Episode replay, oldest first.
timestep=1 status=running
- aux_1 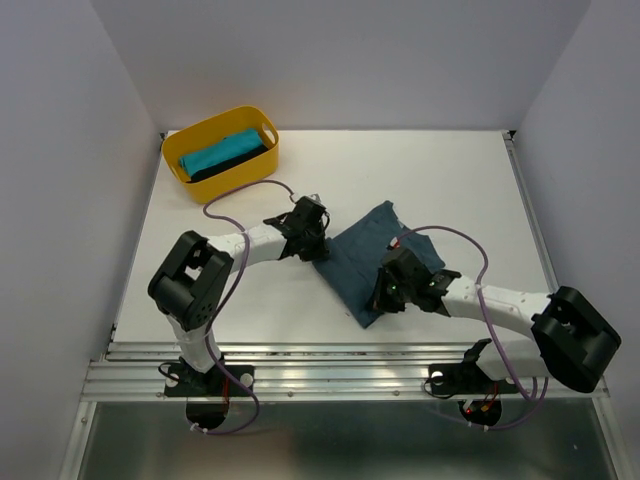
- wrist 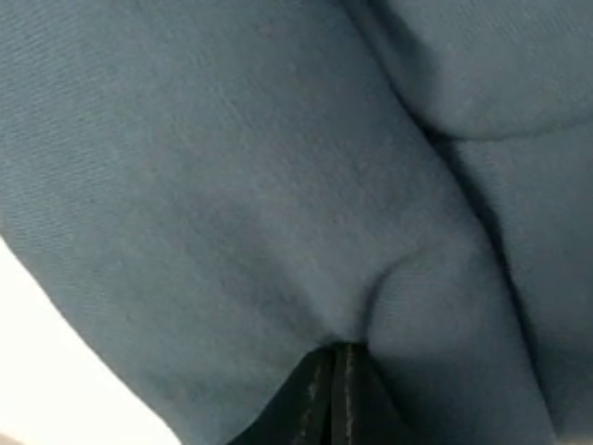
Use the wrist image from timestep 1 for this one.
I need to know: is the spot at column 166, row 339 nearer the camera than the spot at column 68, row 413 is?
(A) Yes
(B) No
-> (A)
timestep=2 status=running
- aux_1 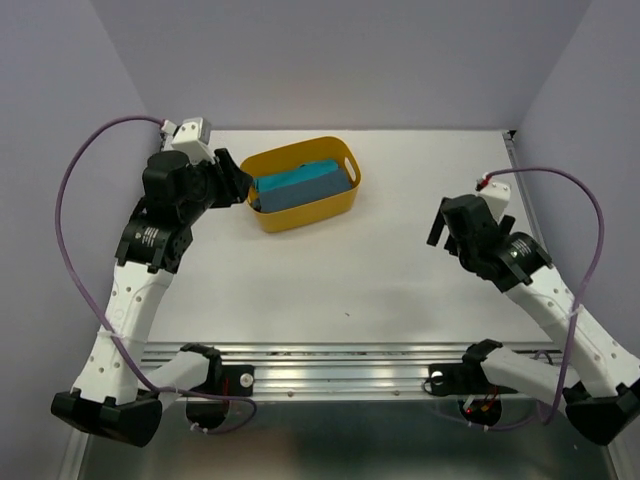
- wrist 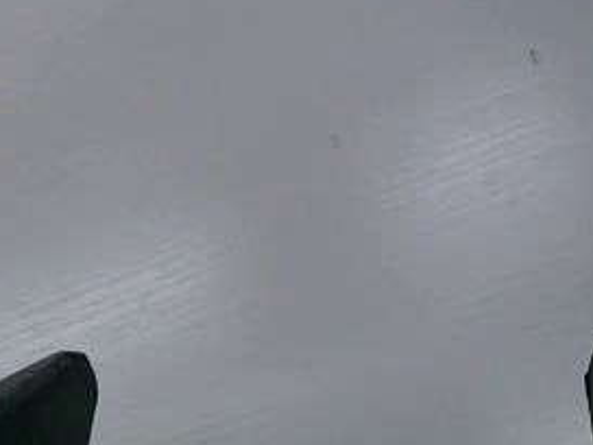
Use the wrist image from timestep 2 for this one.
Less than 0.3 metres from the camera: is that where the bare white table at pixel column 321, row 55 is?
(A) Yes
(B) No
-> (B)
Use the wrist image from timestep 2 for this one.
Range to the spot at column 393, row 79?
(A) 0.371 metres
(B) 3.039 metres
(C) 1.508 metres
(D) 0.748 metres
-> (A)
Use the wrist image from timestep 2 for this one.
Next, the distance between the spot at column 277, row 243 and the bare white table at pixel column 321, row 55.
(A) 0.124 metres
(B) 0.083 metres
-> (B)
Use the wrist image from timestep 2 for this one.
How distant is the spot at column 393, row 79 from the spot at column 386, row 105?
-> 0.012 metres
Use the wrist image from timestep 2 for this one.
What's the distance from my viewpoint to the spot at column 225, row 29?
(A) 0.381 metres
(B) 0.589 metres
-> (A)
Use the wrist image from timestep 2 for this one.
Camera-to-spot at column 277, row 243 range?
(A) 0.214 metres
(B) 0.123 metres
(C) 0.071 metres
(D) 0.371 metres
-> (D)
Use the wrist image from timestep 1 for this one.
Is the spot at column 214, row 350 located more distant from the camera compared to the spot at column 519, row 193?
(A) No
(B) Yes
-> (B)
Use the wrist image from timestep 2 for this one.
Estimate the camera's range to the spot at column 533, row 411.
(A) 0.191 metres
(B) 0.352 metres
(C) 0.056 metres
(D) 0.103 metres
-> (B)
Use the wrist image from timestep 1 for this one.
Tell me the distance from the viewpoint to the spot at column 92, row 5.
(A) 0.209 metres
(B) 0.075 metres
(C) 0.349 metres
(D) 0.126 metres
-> (D)
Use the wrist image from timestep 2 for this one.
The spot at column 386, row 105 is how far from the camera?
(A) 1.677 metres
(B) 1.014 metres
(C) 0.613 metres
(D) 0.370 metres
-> (D)
